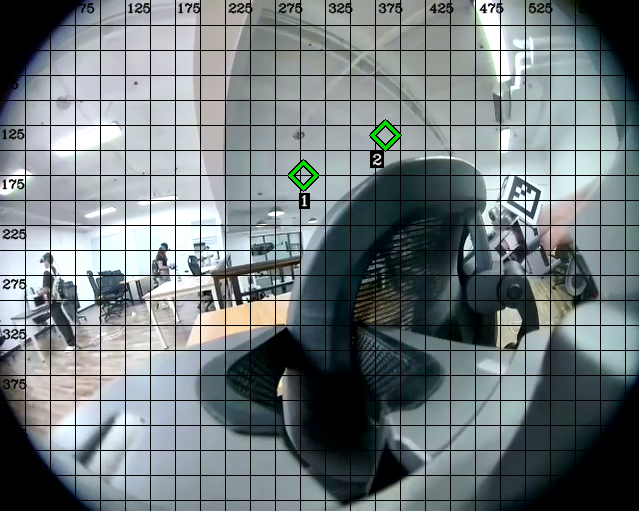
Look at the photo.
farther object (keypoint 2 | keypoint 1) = keypoint 1
